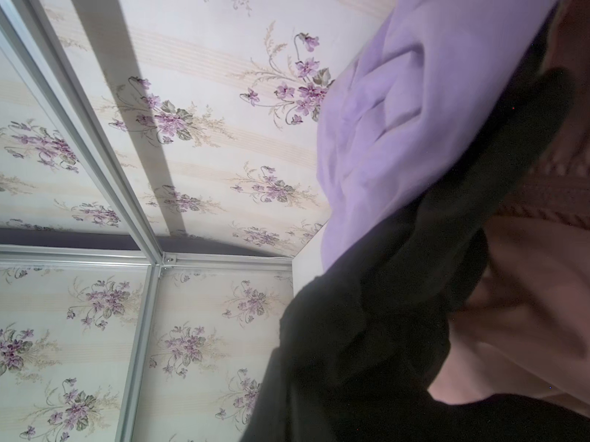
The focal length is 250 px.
I want to know how far the spot at 109,311 is from the camera. Answer in a sentence.
=> That's 617mm.
Depth to the spot at 153,27, please. Answer in a sentence.
=> I'd say 250mm.
I'd like to know which is nearer the camera: the spot at 7,225 or the spot at 246,77. Answer in a sentence.
=> The closer one is the spot at 246,77.
What's the z-distance of the spot at 296,375 from the camera? Answer in a sentence.
=> The depth is 77mm.
